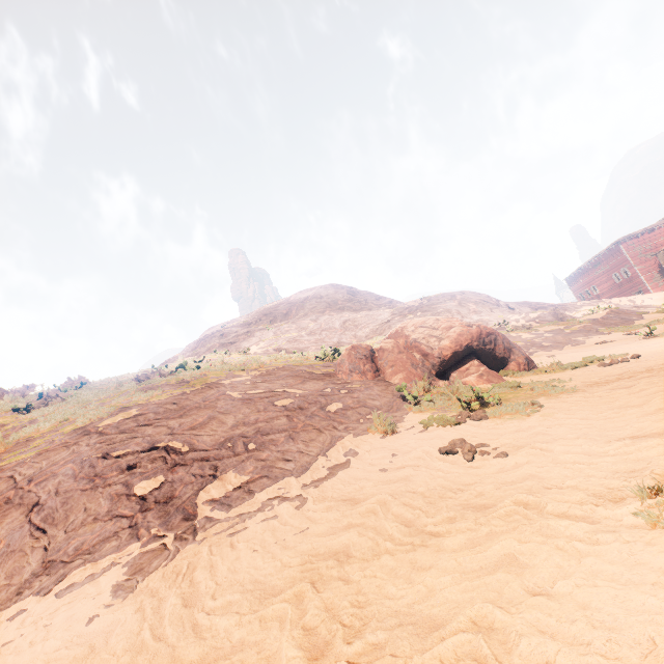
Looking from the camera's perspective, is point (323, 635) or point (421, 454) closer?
point (323, 635)

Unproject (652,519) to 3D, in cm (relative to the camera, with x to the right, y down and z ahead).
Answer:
(191, 111, 198)

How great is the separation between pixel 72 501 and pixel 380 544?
436 cm

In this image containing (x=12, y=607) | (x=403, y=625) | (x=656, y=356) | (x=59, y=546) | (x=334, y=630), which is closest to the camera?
(x=403, y=625)

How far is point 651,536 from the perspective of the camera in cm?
191

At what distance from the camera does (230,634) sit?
2.35 metres

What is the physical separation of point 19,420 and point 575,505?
11902 millimetres

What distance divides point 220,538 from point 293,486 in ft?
3.71

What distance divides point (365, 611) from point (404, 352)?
7.75 meters

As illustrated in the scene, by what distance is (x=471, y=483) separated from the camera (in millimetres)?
3553

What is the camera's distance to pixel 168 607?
2781 mm

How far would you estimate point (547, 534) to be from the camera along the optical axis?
2328mm

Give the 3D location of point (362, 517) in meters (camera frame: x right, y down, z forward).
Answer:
(0.32, 1.92, 3.45)

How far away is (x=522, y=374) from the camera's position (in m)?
8.59

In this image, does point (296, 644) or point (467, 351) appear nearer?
point (296, 644)

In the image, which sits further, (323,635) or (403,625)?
(323,635)

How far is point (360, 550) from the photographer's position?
9.46 feet

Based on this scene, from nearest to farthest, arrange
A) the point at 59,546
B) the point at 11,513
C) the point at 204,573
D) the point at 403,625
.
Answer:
the point at 403,625 < the point at 204,573 < the point at 59,546 < the point at 11,513

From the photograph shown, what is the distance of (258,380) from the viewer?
9.09m

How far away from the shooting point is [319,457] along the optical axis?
17.6 ft

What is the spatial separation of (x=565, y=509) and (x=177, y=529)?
13.2 ft

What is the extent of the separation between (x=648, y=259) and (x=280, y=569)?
67.4m

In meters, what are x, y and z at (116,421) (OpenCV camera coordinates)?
(-4.31, 1.80, 6.65)
